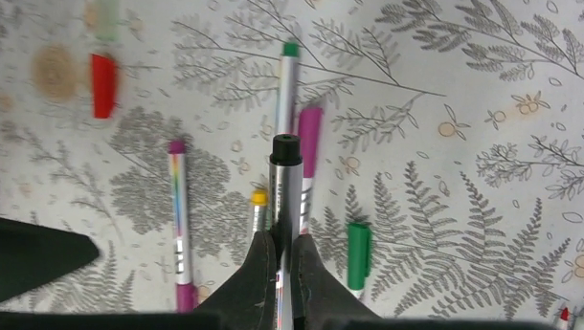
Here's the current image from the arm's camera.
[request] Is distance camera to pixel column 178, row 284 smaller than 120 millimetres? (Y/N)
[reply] N.
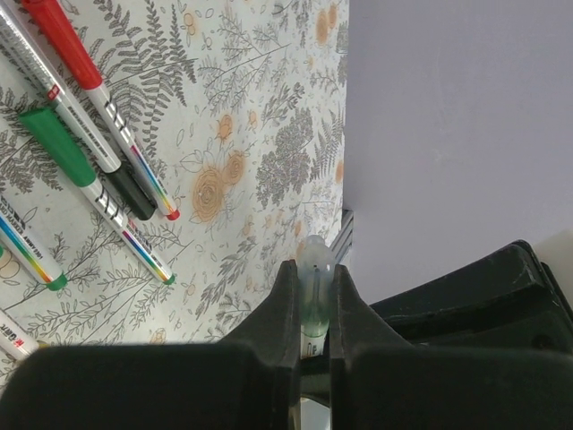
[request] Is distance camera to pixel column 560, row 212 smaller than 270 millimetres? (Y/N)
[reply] N.
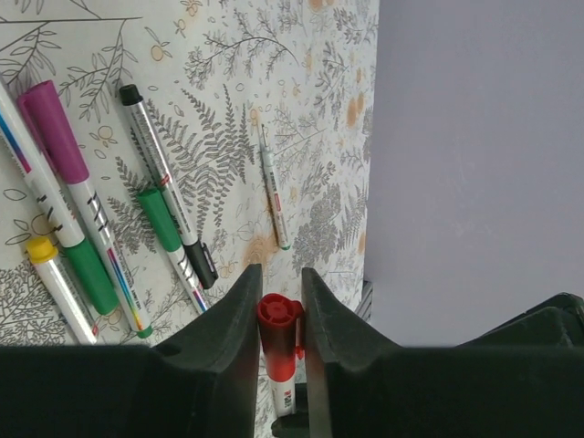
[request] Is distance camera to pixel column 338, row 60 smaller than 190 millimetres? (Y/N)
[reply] N.
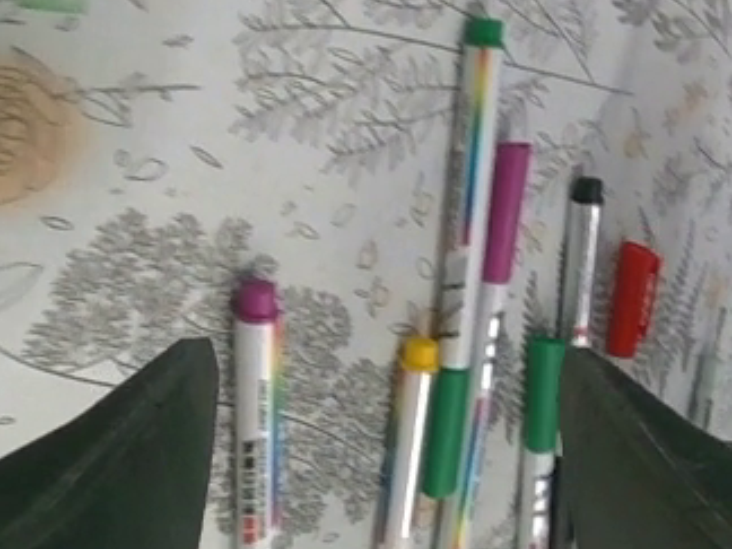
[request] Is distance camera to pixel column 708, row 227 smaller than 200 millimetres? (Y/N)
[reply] N.
